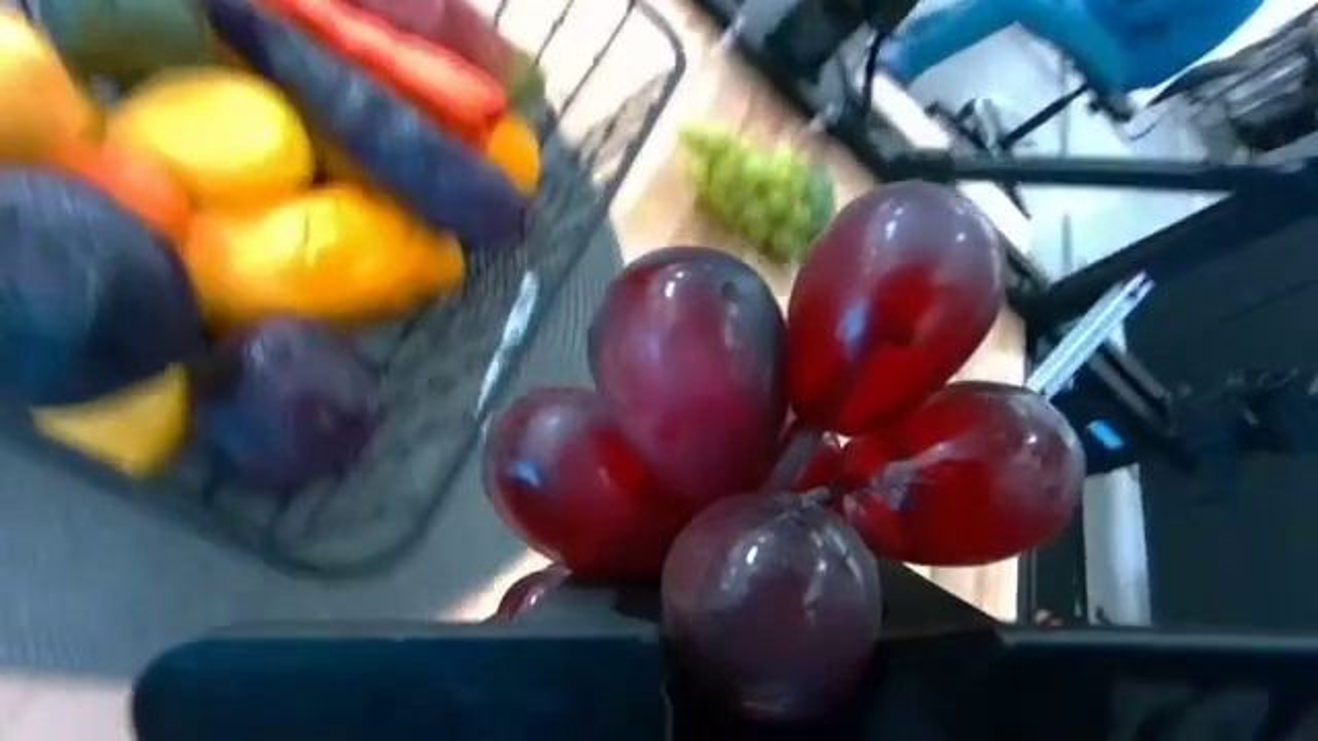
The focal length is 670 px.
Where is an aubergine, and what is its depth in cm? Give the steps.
Position in the image: (419, 163)
Endpoints: (342, 149), (387, 88)
Size in pixels = √((387 − 342)² + (149 − 88)²) = 76 px
True size ≈ 3.0 cm
Distance = focal length × true size ÷ size in pixels = 670 × 3.0 ÷ 76 = 26.4 cm
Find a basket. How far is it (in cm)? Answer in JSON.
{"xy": [340, 527], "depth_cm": 26.6}
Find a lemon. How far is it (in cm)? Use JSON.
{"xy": [126, 429], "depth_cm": 20.9}
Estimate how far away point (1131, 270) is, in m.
0.63
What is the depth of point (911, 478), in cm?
8.3
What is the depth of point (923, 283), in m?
0.08
